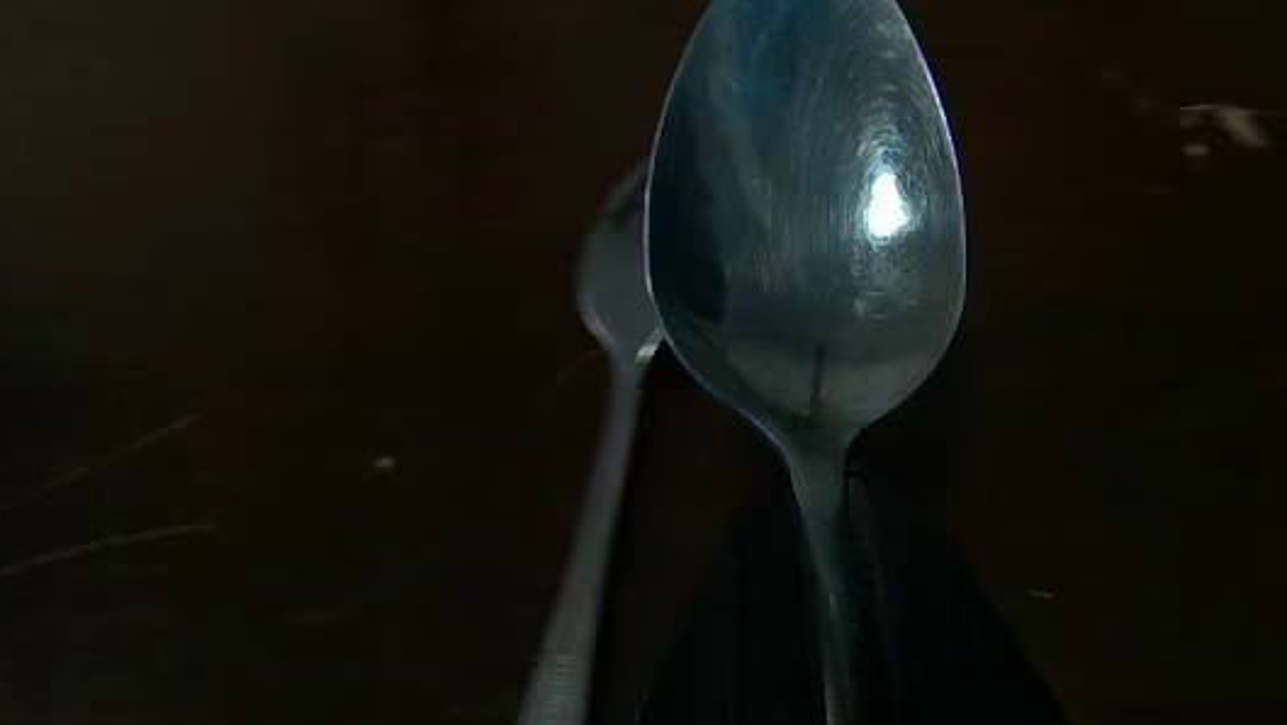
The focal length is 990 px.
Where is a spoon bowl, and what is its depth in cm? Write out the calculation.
Position in the image: (804, 198)
Endpoints: (645, 205), (962, 205)
Apparent span = 962 - 645 = 317 px
Actual span: about 4.0 cm
Distance from the camera = focal length * actual span / apparent span = 990 * 4.0 / 317 = 12.5 cm
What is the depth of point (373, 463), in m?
0.164
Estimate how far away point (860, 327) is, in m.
0.116
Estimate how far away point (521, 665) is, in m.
0.137
